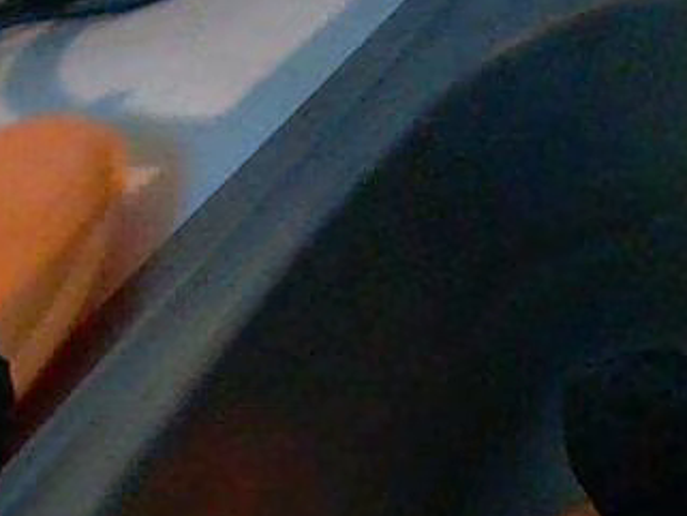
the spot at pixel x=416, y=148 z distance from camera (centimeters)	24.8
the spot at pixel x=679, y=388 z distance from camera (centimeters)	8.8
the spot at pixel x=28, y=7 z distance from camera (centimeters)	43.3
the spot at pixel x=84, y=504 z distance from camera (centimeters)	15.0
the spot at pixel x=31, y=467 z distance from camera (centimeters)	15.5
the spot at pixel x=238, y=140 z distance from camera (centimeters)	26.4
